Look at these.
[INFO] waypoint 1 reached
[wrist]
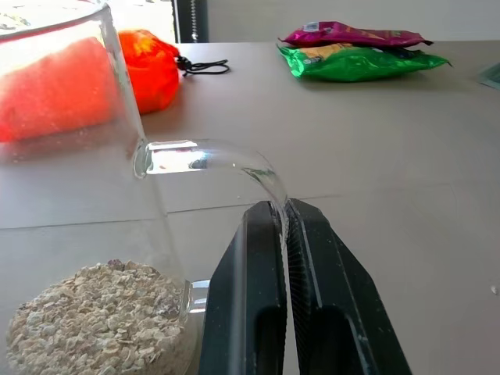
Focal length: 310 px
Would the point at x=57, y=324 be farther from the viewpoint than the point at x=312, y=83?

no

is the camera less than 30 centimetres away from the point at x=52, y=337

yes

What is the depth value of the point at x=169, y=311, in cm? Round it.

about 13 centimetres

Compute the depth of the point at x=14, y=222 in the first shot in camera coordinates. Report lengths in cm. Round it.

about 19 centimetres

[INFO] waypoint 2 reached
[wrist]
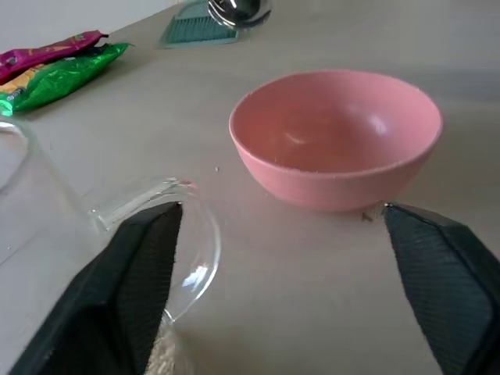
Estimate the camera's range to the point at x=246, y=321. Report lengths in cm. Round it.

about 16 centimetres

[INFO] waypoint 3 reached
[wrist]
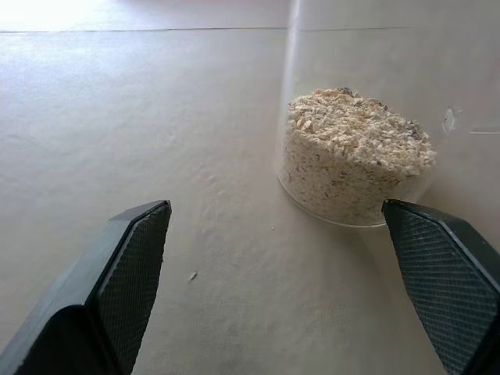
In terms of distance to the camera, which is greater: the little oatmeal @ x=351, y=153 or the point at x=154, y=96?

the point at x=154, y=96

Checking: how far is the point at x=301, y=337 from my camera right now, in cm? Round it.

about 10 centimetres

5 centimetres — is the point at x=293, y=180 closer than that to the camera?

no

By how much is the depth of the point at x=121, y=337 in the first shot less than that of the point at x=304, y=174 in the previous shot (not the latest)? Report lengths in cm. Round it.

3 centimetres

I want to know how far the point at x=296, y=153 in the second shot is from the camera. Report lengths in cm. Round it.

about 23 centimetres

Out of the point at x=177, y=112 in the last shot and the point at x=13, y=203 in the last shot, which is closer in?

the point at x=13, y=203 in the last shot

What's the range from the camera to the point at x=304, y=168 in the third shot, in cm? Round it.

about 12 centimetres

